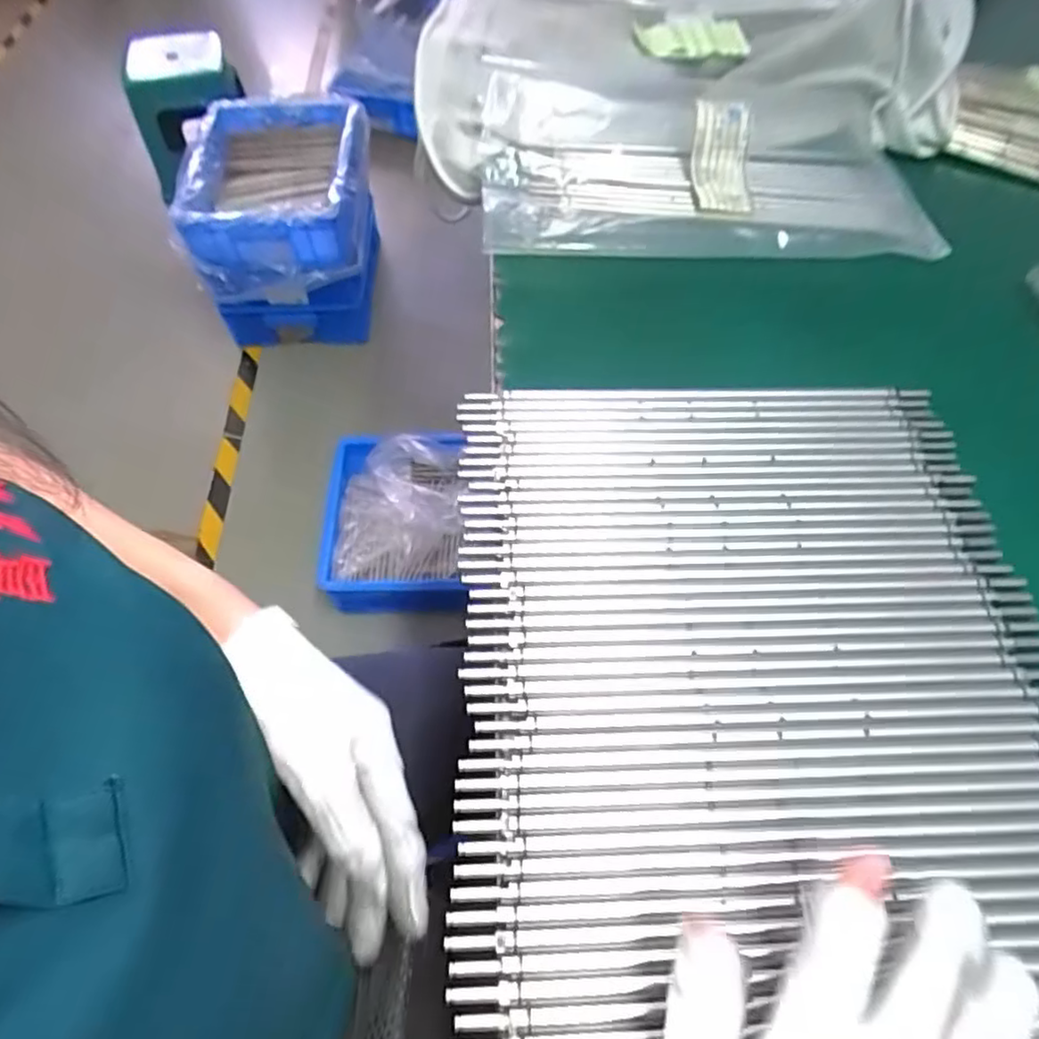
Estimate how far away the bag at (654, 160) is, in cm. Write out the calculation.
Edge pixels: (483, 233), (947, 242)
True size ≈ 34.6 cm
Size in pixels = √((947 − 483)² + (242 − 233)²) = 464 px
Focal length ≈ 660 px
Depth = focal length × true size / size in pixels = 660 × 34.6 / 464 = 49.2 cm
